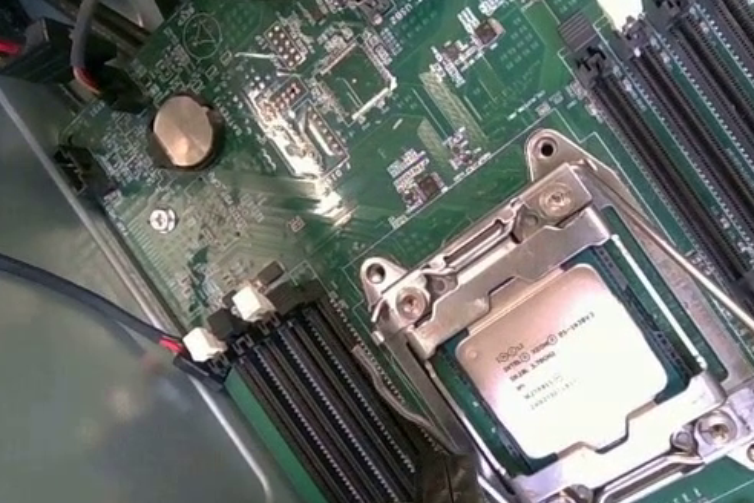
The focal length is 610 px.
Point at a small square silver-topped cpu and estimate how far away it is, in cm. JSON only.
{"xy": [560, 361], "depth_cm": 15.4}
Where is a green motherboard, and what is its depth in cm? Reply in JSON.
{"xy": [417, 92], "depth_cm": 15.9}
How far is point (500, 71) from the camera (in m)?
0.153
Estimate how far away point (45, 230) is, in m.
0.169
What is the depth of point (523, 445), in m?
0.160
